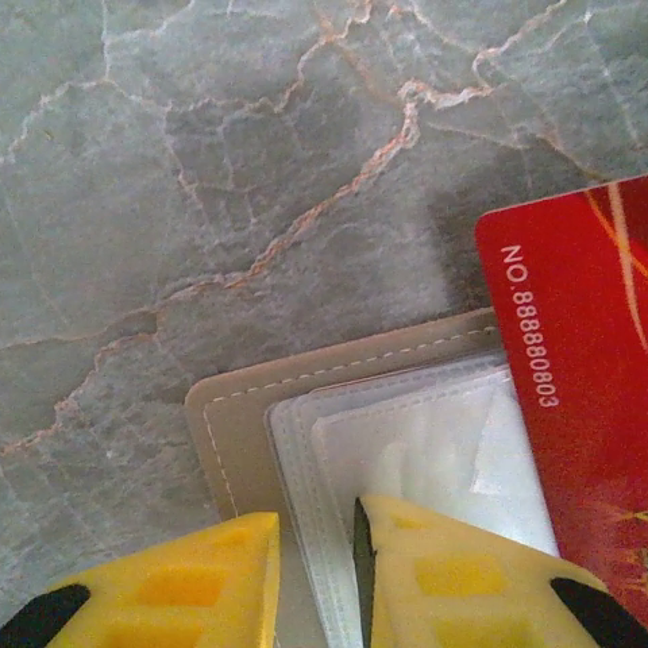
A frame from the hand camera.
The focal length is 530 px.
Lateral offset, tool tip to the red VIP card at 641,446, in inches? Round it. right 2 in
